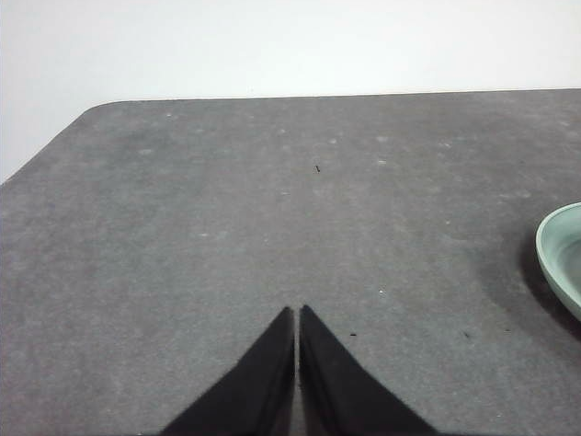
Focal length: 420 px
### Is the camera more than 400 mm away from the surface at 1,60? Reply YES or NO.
YES.

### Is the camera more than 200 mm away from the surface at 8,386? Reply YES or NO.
YES.

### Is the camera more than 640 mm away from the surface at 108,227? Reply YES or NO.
NO.

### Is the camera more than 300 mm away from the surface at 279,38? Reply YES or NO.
YES.

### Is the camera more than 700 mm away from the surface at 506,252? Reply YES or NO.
NO.

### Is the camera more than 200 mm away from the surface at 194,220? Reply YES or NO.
YES.

